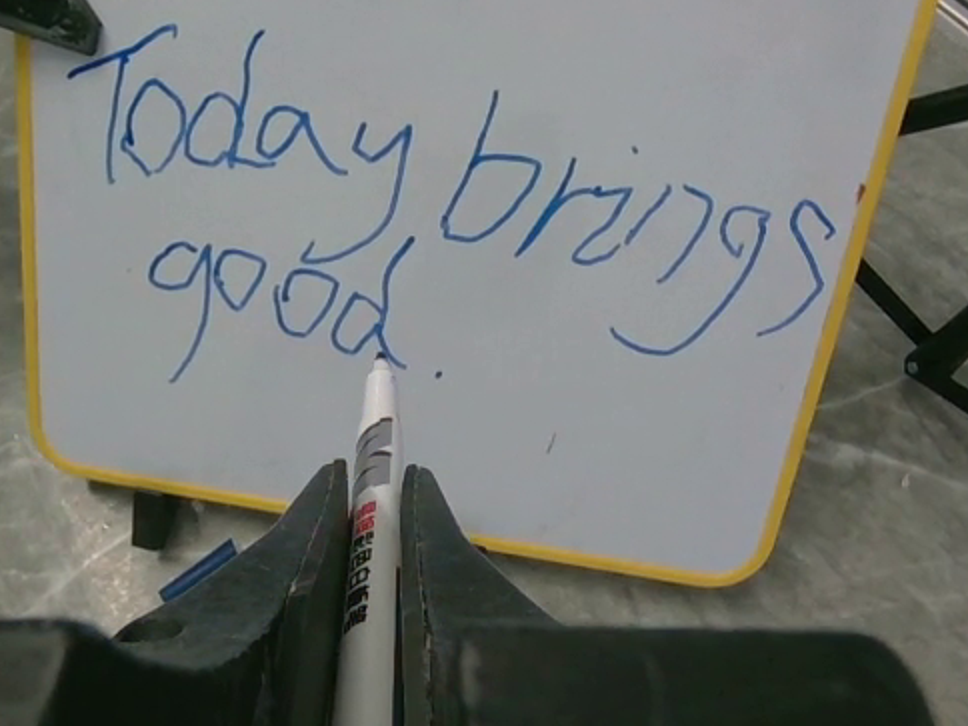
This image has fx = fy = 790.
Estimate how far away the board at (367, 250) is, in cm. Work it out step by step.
True size ≈ 35.3 cm
Opposite edges: (25, 250), (861, 250)
Size in the image = 861 - 25 = 836 px
Distance = focal length × true size / size in the image = 790 × 35.3 / 836 = 33.4 cm
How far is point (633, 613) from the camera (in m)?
0.37
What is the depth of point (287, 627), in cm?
8.0
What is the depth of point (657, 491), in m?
0.34
